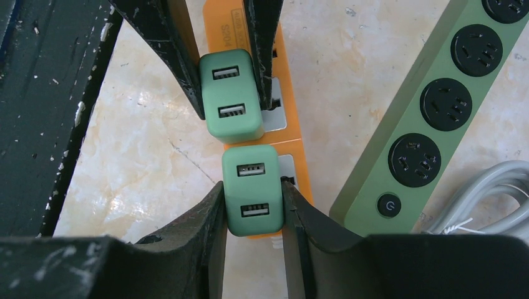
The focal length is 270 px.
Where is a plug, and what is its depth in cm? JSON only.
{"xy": [230, 96], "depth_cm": 12.3}
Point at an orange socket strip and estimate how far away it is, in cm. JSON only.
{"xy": [223, 12], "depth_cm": 17.2}
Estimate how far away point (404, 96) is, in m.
0.195
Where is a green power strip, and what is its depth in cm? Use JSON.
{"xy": [384, 194], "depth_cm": 17.9}
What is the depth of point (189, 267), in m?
0.065
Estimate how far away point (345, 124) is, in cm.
20.8
